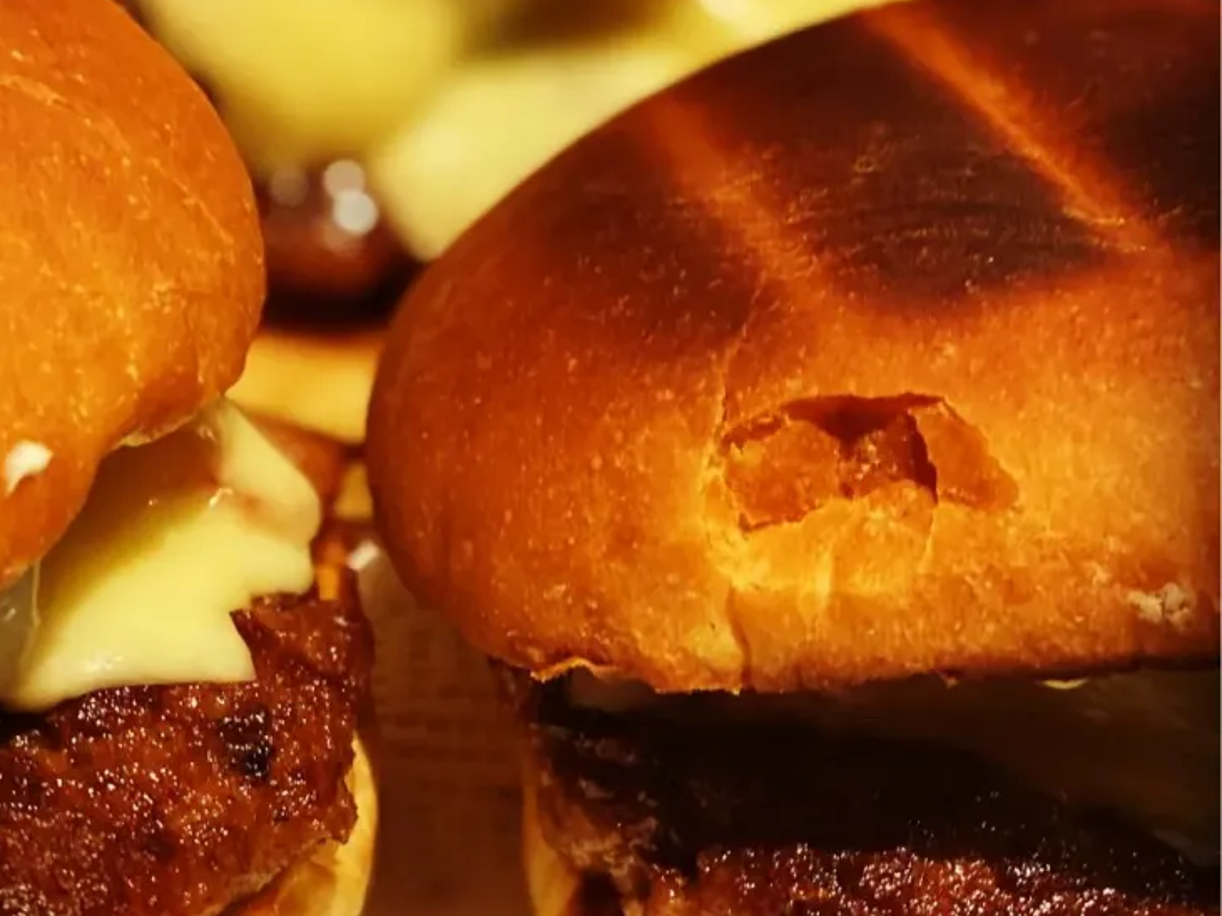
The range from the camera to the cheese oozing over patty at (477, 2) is 14.0 inches.
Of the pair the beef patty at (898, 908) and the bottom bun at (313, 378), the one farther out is the bottom bun.
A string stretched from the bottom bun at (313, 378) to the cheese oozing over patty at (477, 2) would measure 1.7 inches.
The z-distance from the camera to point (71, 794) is 10.1 inches.
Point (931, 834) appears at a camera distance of 10.1 inches.
